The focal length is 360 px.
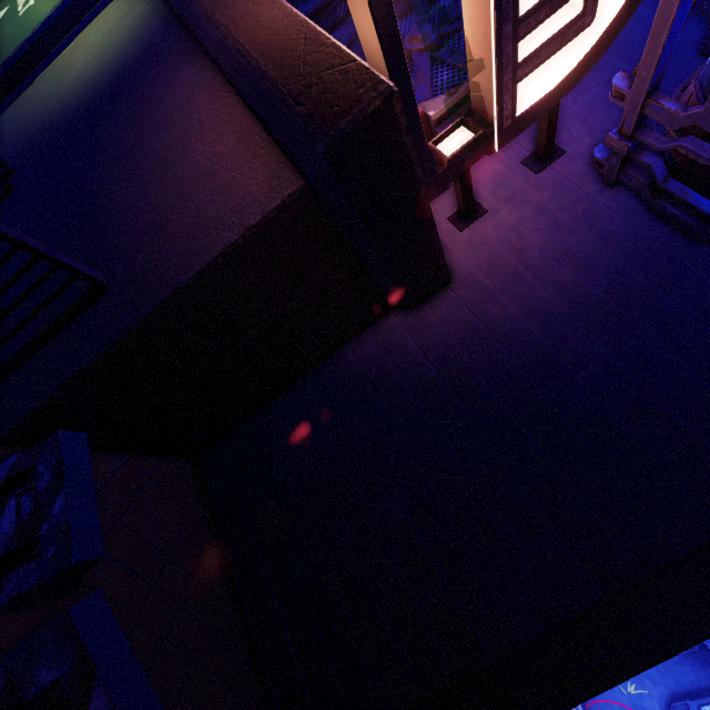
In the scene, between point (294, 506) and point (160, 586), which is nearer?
point (160, 586)

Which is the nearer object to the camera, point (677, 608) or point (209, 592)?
point (677, 608)

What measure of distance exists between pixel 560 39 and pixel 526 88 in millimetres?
678

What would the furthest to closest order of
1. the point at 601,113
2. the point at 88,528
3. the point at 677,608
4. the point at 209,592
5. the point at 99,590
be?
the point at 601,113 > the point at 209,592 > the point at 677,608 > the point at 88,528 > the point at 99,590

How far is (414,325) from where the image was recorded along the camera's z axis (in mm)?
5918

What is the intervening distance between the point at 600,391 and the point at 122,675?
5.93m

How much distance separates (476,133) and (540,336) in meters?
2.91

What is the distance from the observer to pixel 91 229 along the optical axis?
4.88 meters

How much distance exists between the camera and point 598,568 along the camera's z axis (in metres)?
4.12

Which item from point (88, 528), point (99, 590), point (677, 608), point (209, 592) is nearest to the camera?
point (99, 590)

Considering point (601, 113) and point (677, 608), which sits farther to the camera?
point (601, 113)

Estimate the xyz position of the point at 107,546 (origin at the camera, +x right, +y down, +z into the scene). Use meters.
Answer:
(-3.15, 2.43, 4.51)

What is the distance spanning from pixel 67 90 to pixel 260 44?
5645 mm

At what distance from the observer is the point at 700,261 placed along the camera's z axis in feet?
15.3

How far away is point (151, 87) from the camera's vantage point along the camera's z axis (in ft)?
18.1

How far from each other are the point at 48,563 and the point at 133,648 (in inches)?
62.6

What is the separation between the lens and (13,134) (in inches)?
285

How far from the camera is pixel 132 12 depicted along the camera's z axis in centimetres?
682

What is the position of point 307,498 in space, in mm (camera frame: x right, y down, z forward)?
(-757, 2306, 5699)

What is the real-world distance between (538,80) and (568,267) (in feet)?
8.28

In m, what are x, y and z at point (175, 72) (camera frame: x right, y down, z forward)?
(-2.70, -4.26, 5.36)

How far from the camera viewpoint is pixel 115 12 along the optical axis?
718 centimetres

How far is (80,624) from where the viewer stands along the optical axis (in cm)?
306
